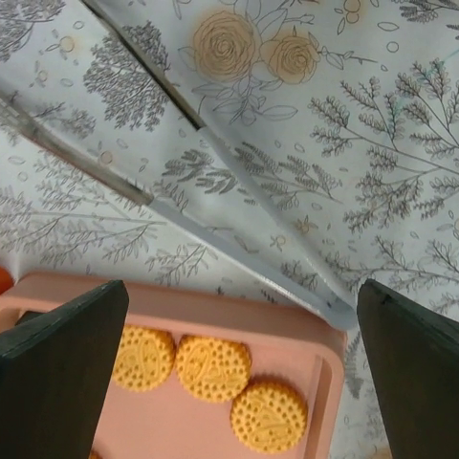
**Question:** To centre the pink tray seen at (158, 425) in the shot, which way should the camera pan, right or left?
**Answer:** left

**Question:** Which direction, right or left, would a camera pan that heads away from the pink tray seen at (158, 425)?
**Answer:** right

